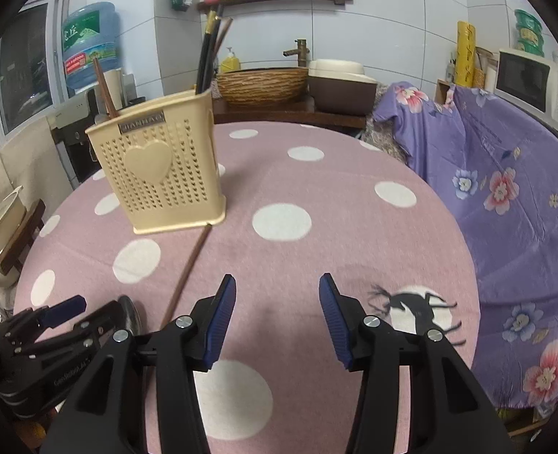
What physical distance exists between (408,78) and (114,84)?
1334mm

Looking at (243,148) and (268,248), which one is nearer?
(268,248)

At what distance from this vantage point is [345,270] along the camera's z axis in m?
0.21

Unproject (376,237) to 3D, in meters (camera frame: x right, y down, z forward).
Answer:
(0.115, 0.013, 0.246)

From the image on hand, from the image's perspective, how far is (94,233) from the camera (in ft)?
0.86

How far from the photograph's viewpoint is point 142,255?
232 millimetres

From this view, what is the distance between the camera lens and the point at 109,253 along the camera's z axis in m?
0.23

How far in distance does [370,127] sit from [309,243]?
606mm

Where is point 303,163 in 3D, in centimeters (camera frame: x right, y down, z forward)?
(4.3, -11.2, 38.2)

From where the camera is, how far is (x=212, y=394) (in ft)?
0.42

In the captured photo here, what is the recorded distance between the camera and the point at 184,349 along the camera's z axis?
2.60 inches

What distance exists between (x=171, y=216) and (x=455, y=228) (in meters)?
0.39

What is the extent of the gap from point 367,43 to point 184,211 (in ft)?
3.80

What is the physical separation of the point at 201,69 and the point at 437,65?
127.0 centimetres

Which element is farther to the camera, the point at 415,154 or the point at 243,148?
the point at 415,154

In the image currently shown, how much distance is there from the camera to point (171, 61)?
693 millimetres

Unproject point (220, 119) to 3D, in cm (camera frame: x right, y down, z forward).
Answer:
(-21.0, -38.6, 71.6)

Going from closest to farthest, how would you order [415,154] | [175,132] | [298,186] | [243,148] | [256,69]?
[175,132]
[298,186]
[243,148]
[415,154]
[256,69]

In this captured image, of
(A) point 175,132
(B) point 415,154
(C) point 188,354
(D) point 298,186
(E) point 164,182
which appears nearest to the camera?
(C) point 188,354

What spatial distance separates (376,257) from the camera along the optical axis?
0.736 feet

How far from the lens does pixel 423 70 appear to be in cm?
76.2

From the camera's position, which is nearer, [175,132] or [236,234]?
[175,132]

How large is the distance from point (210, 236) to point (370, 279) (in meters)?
0.18
